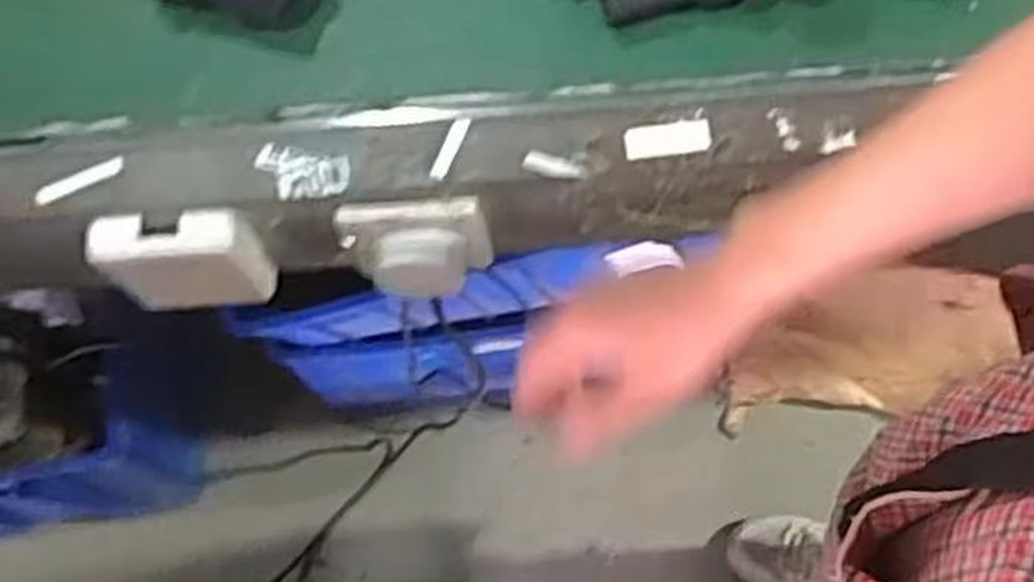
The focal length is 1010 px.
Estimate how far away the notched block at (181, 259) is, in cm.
63.3
